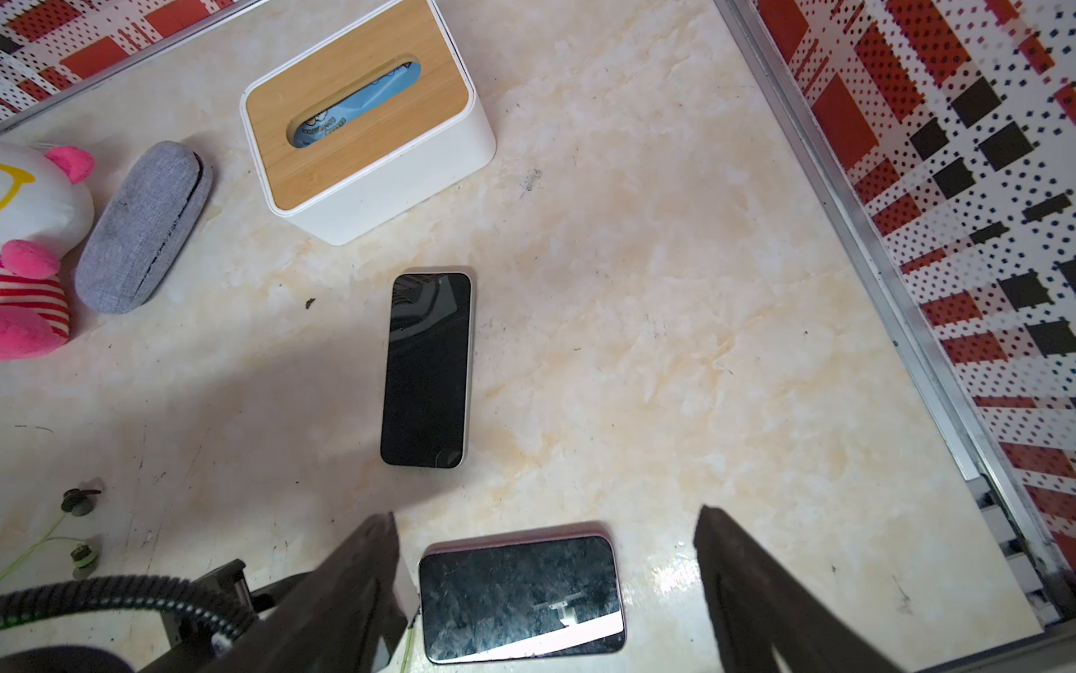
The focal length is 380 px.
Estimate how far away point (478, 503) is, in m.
0.29
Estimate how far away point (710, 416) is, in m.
0.28
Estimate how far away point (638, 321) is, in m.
0.30
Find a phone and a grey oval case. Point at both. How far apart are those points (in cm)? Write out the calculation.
Phone: pixel (431, 323), depth ≈ 31.5 cm
Grey oval case: pixel (143, 227), depth ≈ 33.8 cm
Offset in the image plane ≈ 27.8 cm
Depth offset = 33.8 − 31.5 = 2.3 cm
Straight-line distance = √(offset in the image plane² + depth offset²) = √(27.8² + 2.3²) = 27.9 cm
